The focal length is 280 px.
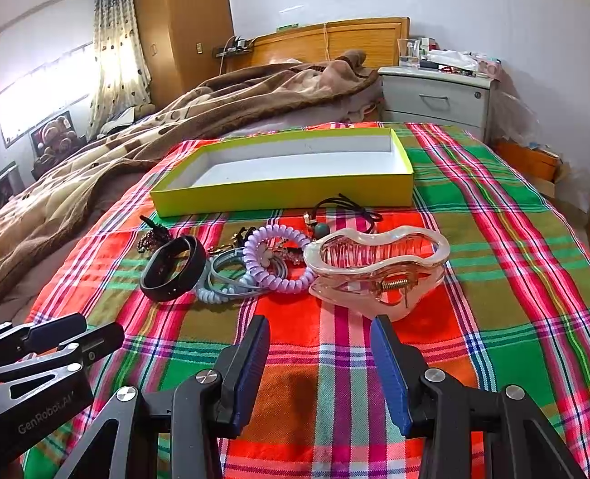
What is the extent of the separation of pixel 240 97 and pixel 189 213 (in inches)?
38.32

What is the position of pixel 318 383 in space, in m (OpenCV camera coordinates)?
(0.011, 0.072, 0.126)

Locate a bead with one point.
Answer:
(321, 230)

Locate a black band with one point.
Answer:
(174, 268)

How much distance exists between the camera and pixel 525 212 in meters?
0.21

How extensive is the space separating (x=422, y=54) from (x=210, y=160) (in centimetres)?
105.6

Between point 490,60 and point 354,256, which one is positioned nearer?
point 354,256

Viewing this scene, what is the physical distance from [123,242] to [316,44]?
5.126 ft

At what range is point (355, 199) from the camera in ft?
0.81

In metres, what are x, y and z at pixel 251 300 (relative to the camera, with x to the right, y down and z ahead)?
(-0.029, 0.040, 0.178)

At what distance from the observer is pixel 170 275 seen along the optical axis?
21.4cm

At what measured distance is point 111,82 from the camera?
5.928 ft

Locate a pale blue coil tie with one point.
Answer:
(225, 282)

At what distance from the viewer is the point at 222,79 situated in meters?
1.34

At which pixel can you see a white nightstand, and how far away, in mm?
(437, 98), 756 mm

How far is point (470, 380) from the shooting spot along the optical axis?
0.11m

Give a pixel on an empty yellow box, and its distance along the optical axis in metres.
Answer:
[284, 196], 0.258 metres

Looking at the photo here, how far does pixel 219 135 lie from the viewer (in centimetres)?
63.5

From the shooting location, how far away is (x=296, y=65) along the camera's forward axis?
1.19 m

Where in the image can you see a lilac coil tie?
[277,257]

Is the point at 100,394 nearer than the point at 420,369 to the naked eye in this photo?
No

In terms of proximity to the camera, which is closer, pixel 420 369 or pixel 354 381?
pixel 420 369

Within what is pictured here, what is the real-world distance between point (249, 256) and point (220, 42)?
2.28 meters
